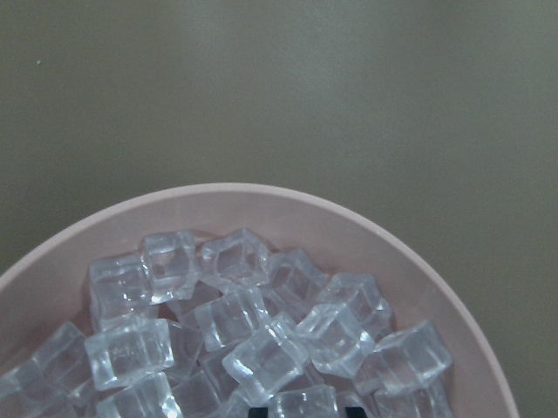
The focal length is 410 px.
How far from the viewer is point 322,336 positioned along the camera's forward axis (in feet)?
0.545

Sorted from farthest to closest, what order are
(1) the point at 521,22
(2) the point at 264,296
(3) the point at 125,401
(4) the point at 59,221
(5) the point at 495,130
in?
1. (1) the point at 521,22
2. (5) the point at 495,130
3. (4) the point at 59,221
4. (2) the point at 264,296
5. (3) the point at 125,401

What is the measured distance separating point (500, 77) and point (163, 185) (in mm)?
267

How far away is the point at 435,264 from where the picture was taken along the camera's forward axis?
0.264 m

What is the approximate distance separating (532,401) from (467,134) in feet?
0.592

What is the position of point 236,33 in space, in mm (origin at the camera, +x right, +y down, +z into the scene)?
(-30, -127, 289)

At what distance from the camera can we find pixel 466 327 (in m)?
0.147

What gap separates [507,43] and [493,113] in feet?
0.231

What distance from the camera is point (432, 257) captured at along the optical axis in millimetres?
265

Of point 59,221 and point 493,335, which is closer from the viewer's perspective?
point 59,221

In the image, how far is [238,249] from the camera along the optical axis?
0.182m

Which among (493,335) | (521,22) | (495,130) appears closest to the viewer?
(493,335)

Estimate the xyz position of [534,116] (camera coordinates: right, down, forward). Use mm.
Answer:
(196, -73, 310)

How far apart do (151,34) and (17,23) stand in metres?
0.086

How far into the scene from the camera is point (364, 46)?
0.995 feet

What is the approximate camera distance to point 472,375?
15.3 cm

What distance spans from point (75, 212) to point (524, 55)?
35.3 centimetres

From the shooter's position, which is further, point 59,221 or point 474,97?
point 474,97

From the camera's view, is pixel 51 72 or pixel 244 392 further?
pixel 51 72

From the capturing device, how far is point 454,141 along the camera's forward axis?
292 millimetres

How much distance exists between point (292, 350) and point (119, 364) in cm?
6.7

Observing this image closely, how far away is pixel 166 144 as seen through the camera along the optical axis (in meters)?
0.258

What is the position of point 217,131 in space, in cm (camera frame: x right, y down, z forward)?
(-4.1, -5.2, 26.6)
